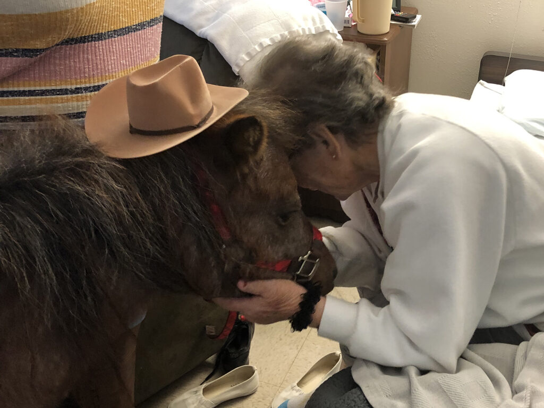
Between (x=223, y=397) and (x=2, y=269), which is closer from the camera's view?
(x=2, y=269)

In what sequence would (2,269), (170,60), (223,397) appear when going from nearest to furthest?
(2,269) < (170,60) < (223,397)

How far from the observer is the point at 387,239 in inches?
41.4

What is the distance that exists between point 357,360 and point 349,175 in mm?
371

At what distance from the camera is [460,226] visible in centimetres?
86

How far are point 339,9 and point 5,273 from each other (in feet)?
5.59

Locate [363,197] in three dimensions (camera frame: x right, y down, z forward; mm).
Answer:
(214, -14, 1191)

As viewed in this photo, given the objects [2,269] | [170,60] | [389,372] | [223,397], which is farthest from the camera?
[223,397]

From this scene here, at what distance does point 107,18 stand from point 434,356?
2.74 ft

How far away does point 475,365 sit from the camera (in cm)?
94

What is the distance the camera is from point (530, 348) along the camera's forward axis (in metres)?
0.92

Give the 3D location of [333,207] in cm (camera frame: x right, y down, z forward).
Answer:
(26, 2, 217)

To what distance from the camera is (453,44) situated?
8.30ft

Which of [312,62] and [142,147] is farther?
[312,62]

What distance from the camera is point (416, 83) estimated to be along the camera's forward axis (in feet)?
8.82

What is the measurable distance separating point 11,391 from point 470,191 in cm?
78

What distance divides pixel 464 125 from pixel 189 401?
1.01m

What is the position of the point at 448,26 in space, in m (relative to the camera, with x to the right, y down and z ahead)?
(0.86, -0.87, 2.50)

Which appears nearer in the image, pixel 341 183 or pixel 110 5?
pixel 110 5

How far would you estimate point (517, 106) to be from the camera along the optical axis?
6.03 feet

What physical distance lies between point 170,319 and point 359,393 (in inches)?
23.1

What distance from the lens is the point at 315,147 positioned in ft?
3.16

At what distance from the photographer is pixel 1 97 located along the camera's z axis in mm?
891
